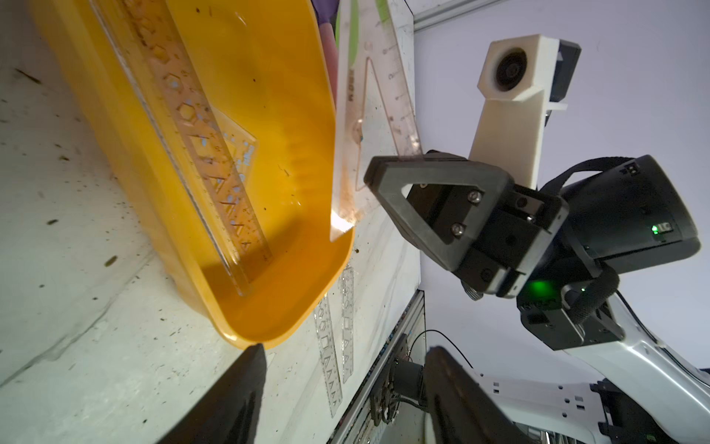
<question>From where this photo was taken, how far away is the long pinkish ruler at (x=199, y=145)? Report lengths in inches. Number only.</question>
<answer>7.3</answer>
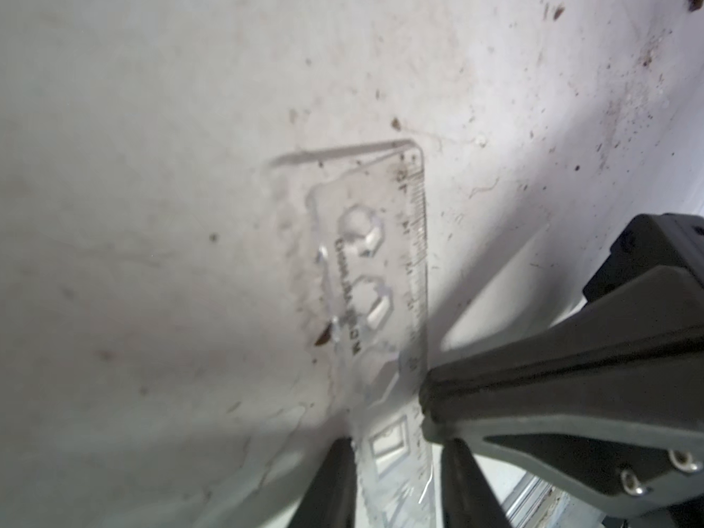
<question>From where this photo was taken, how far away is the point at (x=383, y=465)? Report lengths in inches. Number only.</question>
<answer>4.3</answer>
